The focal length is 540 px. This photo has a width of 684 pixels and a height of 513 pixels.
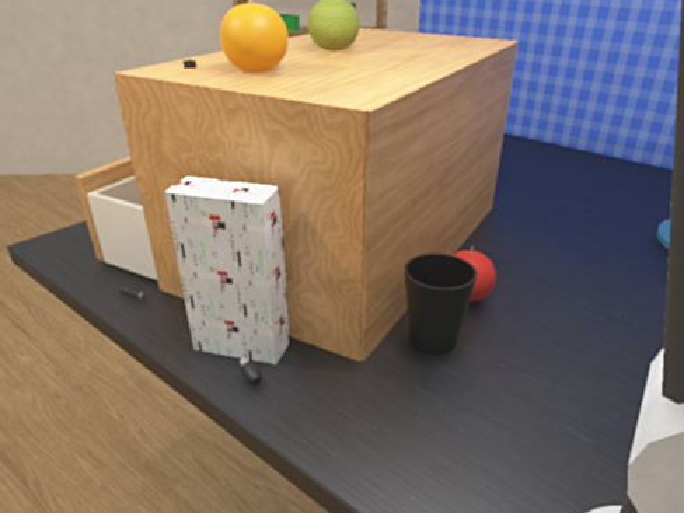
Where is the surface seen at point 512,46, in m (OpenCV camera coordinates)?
(0.239, -0.292, 0.774)

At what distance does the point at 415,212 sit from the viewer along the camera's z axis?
594mm

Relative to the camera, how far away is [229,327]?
55.5cm

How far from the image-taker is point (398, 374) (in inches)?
21.57

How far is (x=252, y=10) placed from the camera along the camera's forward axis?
1.776 feet

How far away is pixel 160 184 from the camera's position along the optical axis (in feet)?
1.989

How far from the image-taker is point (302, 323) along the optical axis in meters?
0.587

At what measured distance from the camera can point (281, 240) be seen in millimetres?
531

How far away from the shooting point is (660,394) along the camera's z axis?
0.268 metres

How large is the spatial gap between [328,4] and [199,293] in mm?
379

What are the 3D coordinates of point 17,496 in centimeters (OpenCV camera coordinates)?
(-77.5, 57.6, 128.3)
